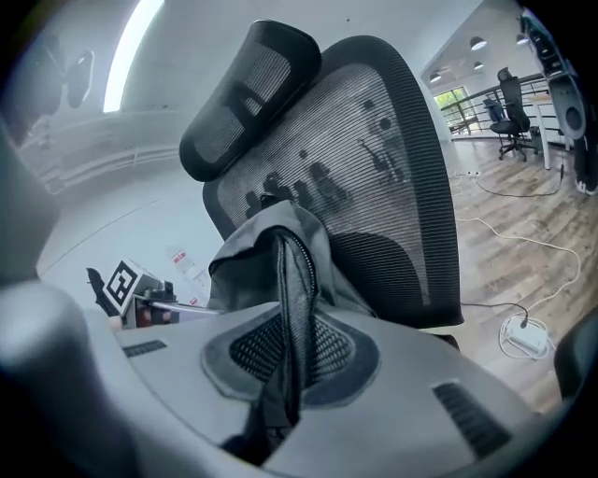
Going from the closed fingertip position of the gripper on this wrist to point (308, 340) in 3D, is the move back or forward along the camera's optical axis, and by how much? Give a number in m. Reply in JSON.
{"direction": "back", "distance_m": 0.022}

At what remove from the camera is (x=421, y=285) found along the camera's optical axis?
0.574 ft

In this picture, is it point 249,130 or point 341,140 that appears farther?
point 249,130

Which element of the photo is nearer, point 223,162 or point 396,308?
point 396,308

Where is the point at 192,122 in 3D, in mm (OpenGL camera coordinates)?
(-254, 271, -234)

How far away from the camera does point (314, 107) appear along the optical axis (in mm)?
165

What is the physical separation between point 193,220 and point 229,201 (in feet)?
8.21

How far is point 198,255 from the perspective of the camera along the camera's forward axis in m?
2.01

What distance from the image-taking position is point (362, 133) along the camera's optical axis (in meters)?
0.15

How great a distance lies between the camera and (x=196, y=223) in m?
2.17

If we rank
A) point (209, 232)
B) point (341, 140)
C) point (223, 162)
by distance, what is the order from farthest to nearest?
point (209, 232) → point (223, 162) → point (341, 140)

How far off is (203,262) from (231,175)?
7.620ft

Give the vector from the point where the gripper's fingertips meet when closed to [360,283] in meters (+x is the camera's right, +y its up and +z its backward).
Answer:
(0.112, -0.029, -0.119)

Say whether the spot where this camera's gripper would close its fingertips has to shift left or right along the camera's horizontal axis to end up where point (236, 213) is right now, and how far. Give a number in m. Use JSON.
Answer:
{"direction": "left", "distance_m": 0.139}

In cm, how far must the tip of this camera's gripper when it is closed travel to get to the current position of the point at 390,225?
16.7

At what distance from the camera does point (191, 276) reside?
1800mm

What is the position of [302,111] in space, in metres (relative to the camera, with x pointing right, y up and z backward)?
(0.004, 0.191, -0.174)

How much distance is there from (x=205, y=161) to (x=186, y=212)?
8.322 feet

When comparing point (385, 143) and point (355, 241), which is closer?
point (385, 143)

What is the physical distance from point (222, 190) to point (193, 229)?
2.42 meters

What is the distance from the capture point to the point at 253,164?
24.8cm

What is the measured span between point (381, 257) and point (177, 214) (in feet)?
9.25

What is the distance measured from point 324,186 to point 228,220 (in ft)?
0.83

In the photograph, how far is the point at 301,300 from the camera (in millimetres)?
92

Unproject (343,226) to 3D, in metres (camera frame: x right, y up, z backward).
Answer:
(0.067, 0.015, -0.211)

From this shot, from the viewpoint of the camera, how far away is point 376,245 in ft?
0.64

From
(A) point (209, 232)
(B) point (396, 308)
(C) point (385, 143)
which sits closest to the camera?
(C) point (385, 143)
